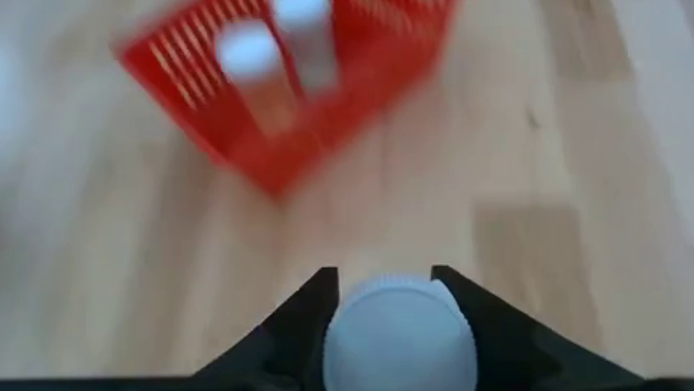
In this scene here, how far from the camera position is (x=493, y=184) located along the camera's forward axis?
0.228 metres

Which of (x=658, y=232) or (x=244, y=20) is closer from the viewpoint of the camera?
(x=658, y=232)

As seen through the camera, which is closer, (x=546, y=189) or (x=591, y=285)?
(x=591, y=285)

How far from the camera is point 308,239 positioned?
0.229 m

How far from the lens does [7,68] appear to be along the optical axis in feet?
1.107

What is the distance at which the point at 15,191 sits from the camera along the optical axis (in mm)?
276

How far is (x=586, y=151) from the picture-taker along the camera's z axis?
229 mm

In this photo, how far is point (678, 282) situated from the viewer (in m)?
0.194

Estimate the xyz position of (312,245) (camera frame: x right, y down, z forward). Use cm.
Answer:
(-1.7, 2.4, 22.7)

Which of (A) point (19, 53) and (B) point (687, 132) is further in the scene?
(A) point (19, 53)

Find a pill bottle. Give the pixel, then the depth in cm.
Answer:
(398, 360), 8.1 cm

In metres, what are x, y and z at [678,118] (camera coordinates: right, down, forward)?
(0.166, -0.038, 0.231)

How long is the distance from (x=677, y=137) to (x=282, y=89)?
0.195m

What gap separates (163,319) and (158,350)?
0.014 meters

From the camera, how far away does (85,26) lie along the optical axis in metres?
0.349

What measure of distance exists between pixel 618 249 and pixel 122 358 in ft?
0.763

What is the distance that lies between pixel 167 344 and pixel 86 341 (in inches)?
1.73

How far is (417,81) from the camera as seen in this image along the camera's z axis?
260mm
